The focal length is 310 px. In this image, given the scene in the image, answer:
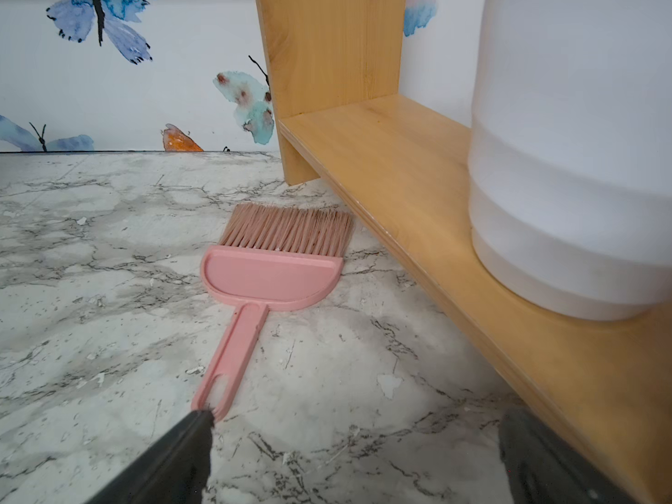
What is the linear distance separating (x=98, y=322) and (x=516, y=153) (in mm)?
286

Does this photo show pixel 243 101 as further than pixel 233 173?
Yes

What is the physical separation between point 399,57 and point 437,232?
0.245m

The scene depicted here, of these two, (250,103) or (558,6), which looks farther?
(250,103)

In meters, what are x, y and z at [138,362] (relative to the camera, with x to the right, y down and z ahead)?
(-0.133, 0.070, 0.214)

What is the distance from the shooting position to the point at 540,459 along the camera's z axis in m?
0.077

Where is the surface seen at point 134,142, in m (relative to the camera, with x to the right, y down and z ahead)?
(-0.298, -0.151, 0.474)

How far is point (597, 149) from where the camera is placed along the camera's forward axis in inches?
3.33

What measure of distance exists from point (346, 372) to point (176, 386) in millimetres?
109

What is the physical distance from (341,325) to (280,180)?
213 mm

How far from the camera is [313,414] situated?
0.604 ft

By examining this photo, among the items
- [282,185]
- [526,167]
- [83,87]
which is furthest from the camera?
[83,87]

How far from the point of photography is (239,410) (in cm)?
18.8

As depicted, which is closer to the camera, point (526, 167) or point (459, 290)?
point (526, 167)

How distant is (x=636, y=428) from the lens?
0.102 meters

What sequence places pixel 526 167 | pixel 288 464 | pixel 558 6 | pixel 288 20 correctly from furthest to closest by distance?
1. pixel 288 20
2. pixel 288 464
3. pixel 526 167
4. pixel 558 6

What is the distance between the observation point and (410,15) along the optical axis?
14.43 inches

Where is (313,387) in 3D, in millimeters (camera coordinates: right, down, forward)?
(-14, 80, 196)

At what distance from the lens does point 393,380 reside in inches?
7.76

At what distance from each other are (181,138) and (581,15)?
497 mm

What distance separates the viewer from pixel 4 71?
1.373 feet

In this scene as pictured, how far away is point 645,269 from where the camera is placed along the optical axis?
98 mm

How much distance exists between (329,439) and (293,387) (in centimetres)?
3.8
